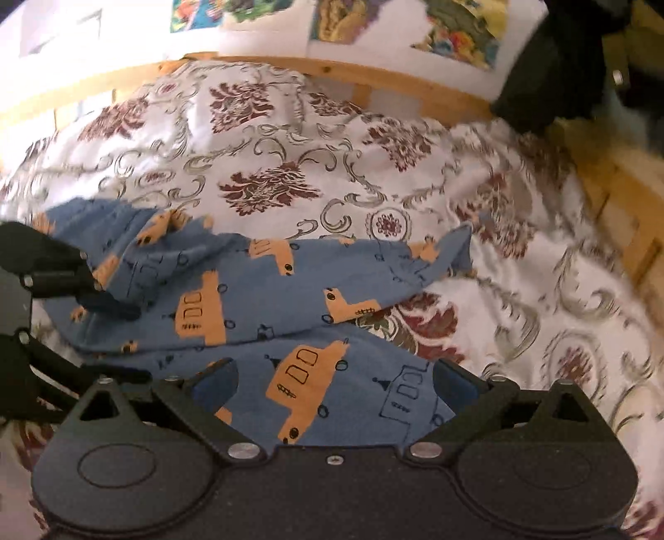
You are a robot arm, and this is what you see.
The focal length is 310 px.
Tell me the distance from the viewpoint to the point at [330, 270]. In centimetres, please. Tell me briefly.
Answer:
The estimated depth of the point at [330, 270] from the camera is 30.6 cm.
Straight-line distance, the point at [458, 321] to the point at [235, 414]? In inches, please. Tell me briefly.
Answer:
The straight-line distance between the point at [458, 321] and the point at [235, 414] is 8.3 in.
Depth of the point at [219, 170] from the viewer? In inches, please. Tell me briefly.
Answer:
In camera coordinates, the point at [219, 170] has a depth of 19.0 in.
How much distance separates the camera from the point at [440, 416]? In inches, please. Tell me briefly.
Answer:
Seen from the camera, the point at [440, 416] lies at a depth of 7.8 in.
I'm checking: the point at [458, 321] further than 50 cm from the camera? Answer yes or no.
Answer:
No.
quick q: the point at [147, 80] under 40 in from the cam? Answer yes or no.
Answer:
Yes.
